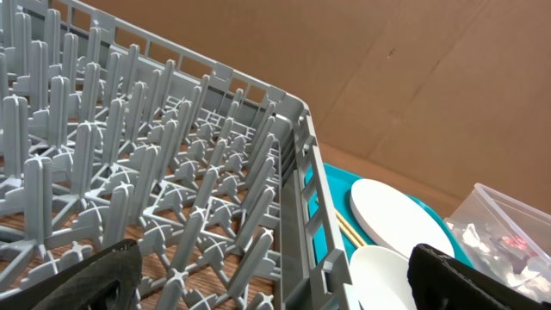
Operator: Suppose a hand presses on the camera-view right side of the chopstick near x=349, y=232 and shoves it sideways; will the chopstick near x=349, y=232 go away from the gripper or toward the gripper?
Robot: toward the gripper
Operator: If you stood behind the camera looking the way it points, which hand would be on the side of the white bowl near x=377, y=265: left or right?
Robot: right
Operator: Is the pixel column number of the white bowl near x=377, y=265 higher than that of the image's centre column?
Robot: yes
